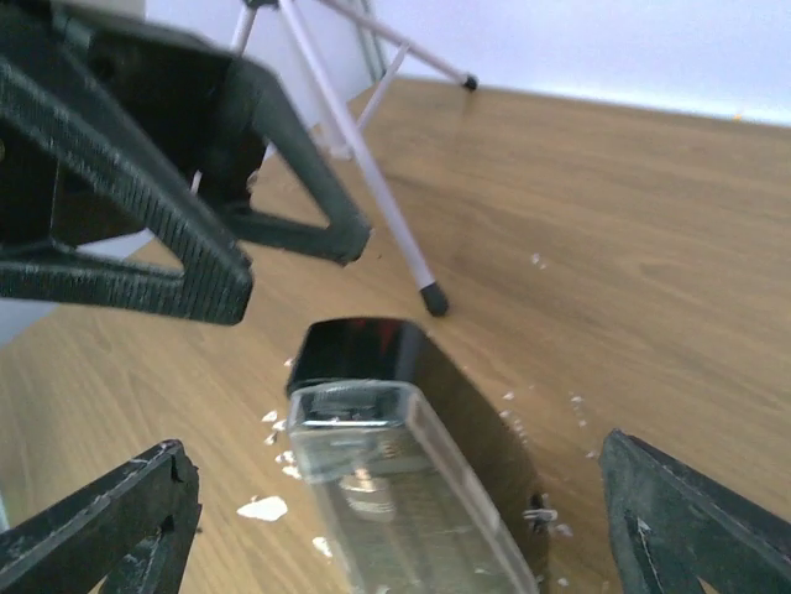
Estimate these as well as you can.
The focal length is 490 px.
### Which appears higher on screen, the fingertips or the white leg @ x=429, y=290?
the white leg @ x=429, y=290

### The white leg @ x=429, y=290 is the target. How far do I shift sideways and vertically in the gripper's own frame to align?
right by 2.5 cm, then down by 9.6 cm

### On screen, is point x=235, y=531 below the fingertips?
yes

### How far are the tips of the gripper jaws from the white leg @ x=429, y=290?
30.1 cm

